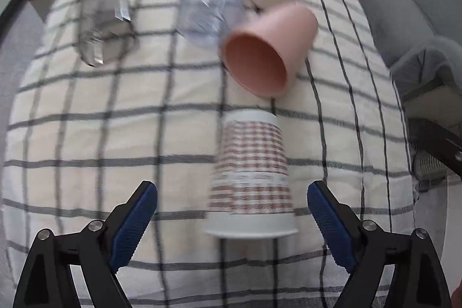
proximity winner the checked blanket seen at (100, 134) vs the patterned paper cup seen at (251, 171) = patterned paper cup
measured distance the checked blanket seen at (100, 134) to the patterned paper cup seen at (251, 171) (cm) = 15.9
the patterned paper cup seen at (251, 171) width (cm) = 5.7
